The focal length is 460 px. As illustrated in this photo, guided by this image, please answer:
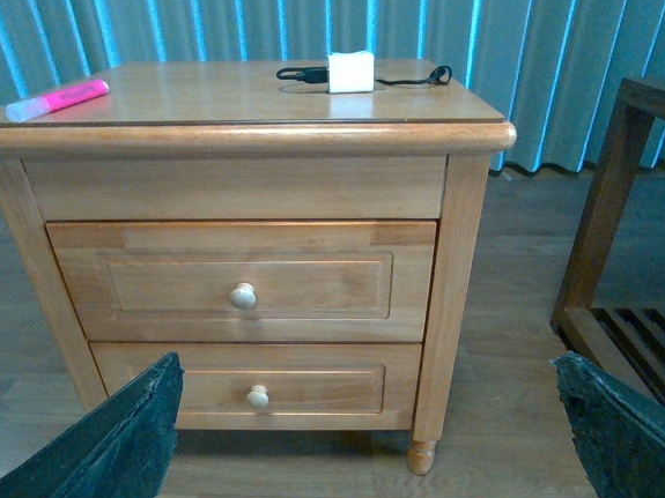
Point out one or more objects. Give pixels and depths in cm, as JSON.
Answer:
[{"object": "top drawer", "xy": [243, 282], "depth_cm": 45.4}]

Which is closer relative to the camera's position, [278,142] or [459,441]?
[278,142]

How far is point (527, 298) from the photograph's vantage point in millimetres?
982

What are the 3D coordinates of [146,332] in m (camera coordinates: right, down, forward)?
(-0.201, 0.090, 0.489)

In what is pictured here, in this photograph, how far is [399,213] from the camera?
0.42m

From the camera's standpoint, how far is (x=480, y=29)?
1.45m

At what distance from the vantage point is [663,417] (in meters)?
0.08

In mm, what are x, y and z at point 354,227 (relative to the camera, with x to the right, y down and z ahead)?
(20, -20, 422)

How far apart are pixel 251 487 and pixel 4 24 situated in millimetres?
1671

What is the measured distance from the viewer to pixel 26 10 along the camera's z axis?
145.3 centimetres

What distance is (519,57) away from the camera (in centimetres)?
146.1

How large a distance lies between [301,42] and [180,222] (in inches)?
49.51

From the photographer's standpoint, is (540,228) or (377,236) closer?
(377,236)

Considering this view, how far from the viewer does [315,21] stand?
1.47 meters

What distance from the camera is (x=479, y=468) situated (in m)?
0.64

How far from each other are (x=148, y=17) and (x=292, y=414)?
1.41m

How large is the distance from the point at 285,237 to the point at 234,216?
5.0 centimetres

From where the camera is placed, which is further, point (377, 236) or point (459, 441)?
point (459, 441)
